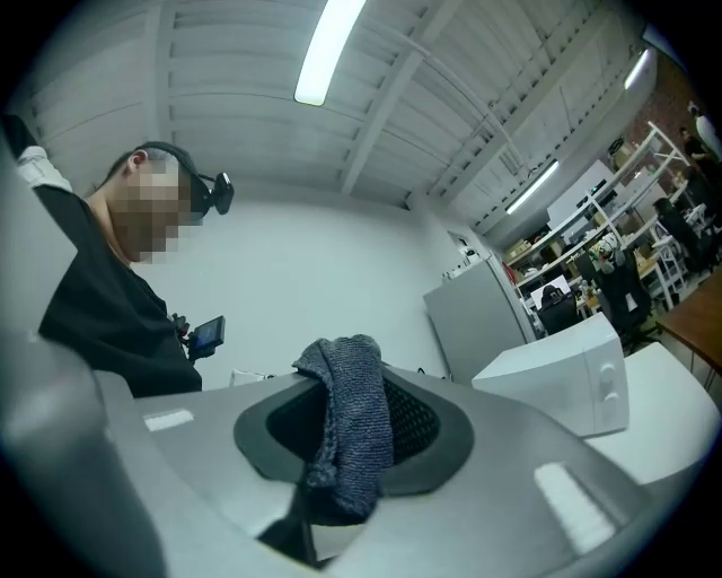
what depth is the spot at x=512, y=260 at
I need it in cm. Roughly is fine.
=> 231 cm
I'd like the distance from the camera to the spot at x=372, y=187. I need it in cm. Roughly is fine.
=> 179 cm
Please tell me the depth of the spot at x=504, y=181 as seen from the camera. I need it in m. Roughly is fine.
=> 1.96 m
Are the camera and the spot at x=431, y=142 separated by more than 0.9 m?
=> Yes
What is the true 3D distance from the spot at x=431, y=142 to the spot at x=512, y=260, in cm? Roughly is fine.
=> 233 cm
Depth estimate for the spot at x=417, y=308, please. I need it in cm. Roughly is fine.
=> 123 cm
